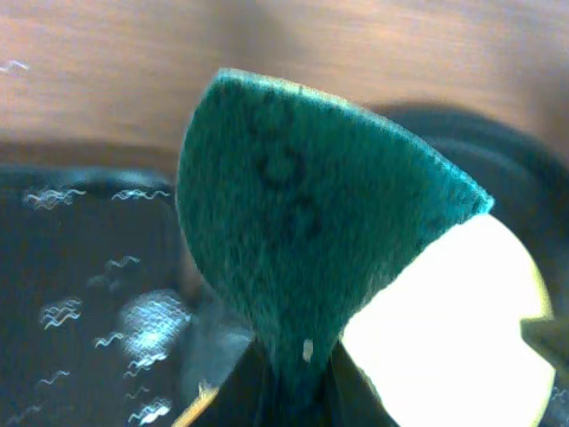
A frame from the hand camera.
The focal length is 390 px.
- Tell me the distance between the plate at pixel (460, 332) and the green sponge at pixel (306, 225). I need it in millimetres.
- Just about 246 millimetres.
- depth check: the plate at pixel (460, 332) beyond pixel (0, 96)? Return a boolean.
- True
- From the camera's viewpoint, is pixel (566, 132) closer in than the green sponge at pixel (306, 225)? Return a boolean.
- False
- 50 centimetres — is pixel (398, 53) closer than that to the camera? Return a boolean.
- True
